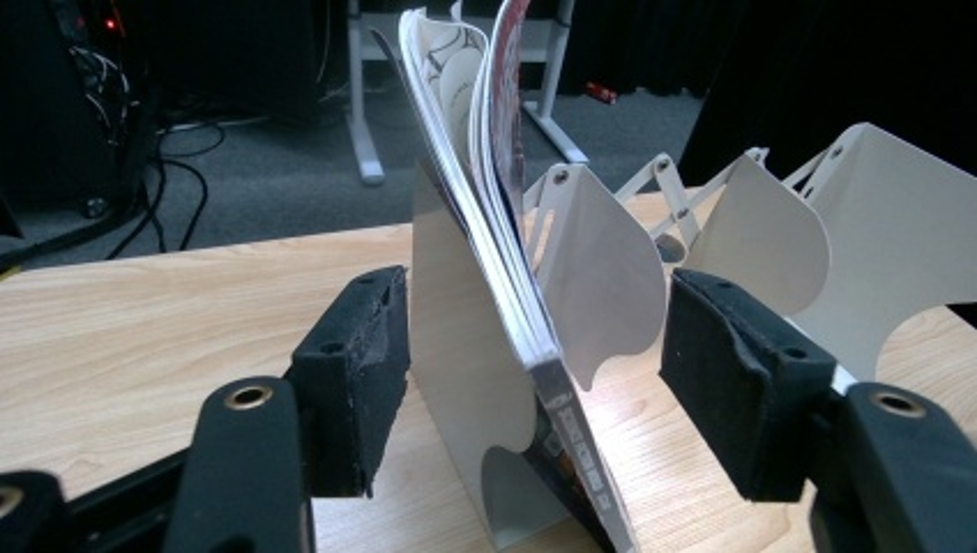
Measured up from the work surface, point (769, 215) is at 12.9 cm.
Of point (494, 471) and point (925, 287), point (925, 287) is higher.
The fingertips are 22.2 cm off the work surface.
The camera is 30.5 cm above the work surface.
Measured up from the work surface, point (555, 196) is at 13.5 cm.
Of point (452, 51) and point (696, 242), point (452, 51) is higher.
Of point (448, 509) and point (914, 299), point (914, 299) is higher.
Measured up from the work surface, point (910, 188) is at 14.6 cm.
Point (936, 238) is 12.8 cm above the work surface.
